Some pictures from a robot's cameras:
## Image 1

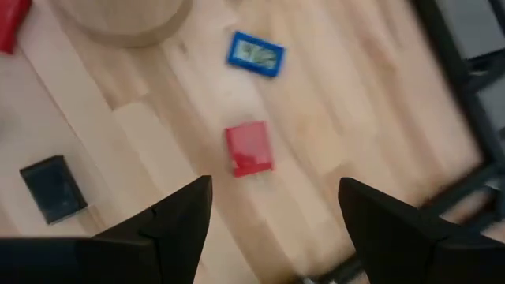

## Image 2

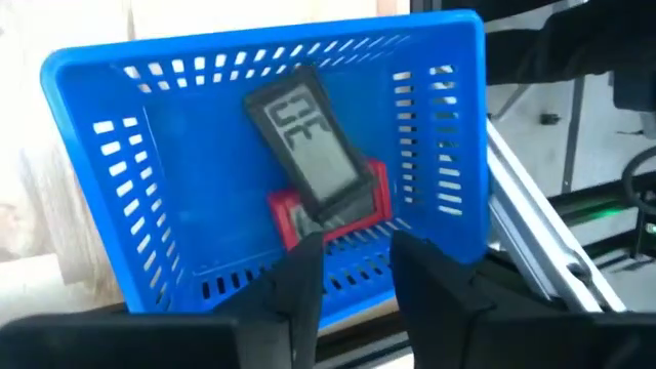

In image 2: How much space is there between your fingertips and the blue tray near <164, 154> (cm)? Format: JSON {"value_cm": 10.6}
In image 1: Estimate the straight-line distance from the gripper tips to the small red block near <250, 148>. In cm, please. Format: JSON {"value_cm": 17.0}
